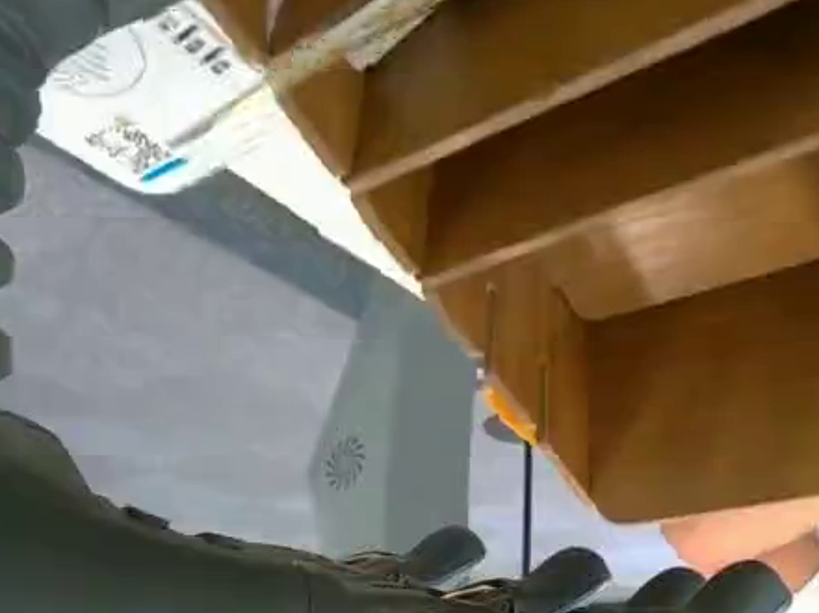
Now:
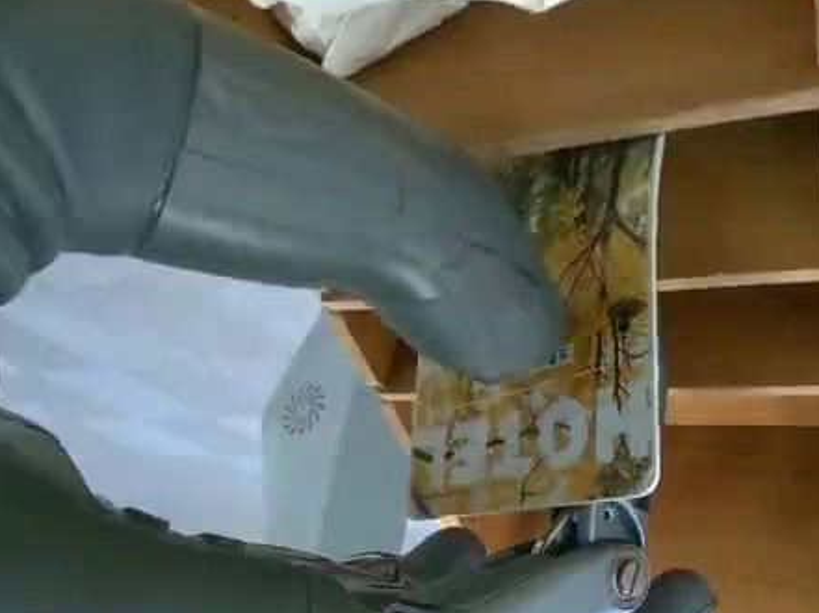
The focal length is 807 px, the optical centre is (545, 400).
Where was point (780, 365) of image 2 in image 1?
[811, 118]
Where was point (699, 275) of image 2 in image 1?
[702, 19]
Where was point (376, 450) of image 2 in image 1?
[425, 488]
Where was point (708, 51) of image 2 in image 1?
out of view
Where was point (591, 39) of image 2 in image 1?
out of view
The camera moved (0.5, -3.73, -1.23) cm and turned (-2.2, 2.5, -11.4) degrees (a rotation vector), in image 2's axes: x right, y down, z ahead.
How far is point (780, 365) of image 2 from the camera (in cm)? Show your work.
Match in image 1: (811, 118)
Lens distortion: small
Corrected for the turn = (811, 118) rotated by (2.2, -2.5, 11.4) degrees = (829, 142)
Disparity in y = 142 - 365 = -223 px
Pixels from centre = 142 - 400 = -258 px
Depth = (focal length × move down - pixels from centre × move ahead) / disparity = (807 × (-3.73) - (-258) × (-1.23)) / (-223) = (-3010.11 - 317.34) / (-223) = -3327.45 / (-223) = 14.9 cm
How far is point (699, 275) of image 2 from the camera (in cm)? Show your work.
Match in image 1: (702, 19)
Lens distortion: small
Corrected for the turn = (702, 19) rotated by (2.2, -2.5, 11.4) degrees = (744, 20)
Disparity in y = 20 - 275 = -255 px
Pixels from centre = 20 - 400 = -380 px
Depth = (focal length × move down - pixels from centre × move ahead) / disparity = (807 × (-3.73) - (-380) × (-1.23)) / (-255) = (-3010.11 - 467.4) / (-255) = -3477.51 / (-255) = 13.6 cm
